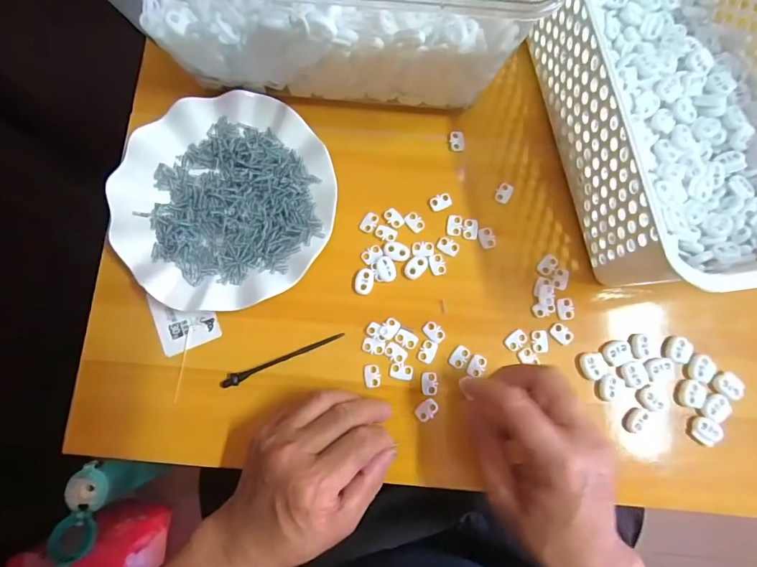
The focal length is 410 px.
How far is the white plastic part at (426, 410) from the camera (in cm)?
33.2
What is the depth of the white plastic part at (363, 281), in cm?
35.0
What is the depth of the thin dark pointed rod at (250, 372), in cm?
33.9
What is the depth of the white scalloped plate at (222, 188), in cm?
35.2
